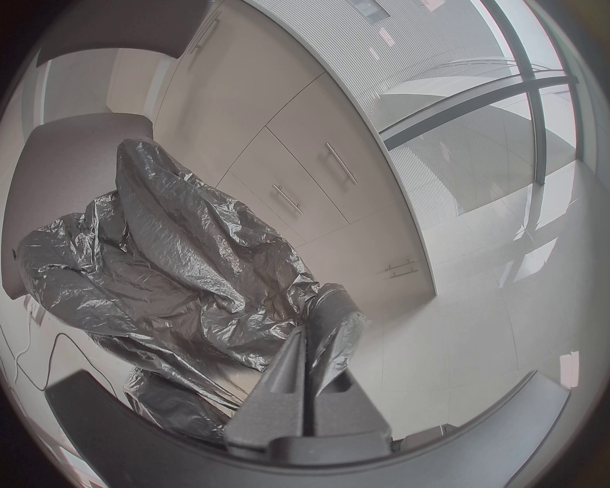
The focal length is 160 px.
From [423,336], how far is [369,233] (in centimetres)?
73.9

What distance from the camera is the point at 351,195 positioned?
0.531m

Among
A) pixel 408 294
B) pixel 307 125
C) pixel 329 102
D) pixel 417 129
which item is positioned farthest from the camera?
pixel 408 294

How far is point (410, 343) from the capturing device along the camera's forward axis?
2.573 ft

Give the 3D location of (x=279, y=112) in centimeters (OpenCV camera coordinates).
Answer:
(-7.1, -36.3, 37.5)

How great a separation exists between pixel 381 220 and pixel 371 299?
696 mm

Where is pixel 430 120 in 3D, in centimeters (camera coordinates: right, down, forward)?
(60.7, -59.5, 54.8)

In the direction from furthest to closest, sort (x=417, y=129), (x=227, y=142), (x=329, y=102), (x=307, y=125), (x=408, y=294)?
(x=408, y=294)
(x=417, y=129)
(x=227, y=142)
(x=307, y=125)
(x=329, y=102)

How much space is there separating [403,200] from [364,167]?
179 millimetres

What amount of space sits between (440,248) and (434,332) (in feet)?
1.923

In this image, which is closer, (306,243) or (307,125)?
(307,125)

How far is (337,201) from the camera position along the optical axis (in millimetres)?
559

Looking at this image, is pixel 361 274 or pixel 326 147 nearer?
pixel 326 147

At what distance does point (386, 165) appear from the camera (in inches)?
16.74

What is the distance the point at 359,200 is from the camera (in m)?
0.538

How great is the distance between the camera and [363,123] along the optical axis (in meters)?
0.356

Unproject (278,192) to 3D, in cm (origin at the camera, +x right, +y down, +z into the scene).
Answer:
(-9.7, -18.8, 58.2)

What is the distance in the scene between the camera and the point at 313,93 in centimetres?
32.4

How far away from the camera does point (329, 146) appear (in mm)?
411

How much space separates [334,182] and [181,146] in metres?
0.598

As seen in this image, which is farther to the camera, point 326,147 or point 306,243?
point 306,243

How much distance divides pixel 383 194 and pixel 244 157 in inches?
18.93

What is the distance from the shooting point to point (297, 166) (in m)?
0.489
